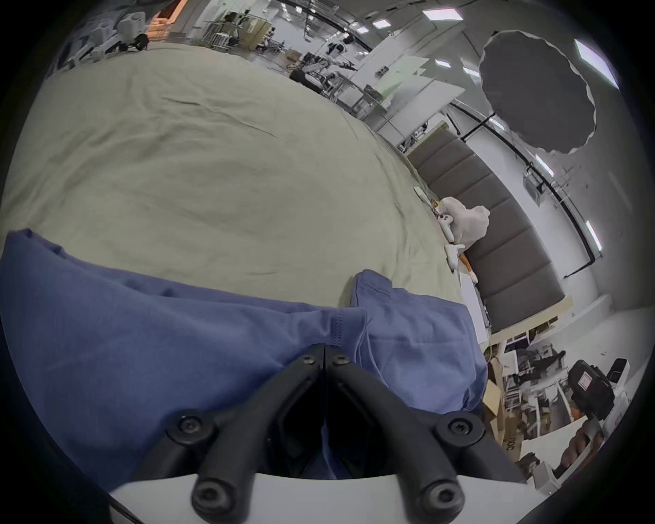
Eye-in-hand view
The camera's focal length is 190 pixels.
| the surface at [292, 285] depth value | 0.134 meters. |
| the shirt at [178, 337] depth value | 0.073 meters. |
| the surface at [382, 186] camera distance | 0.388 meters. |
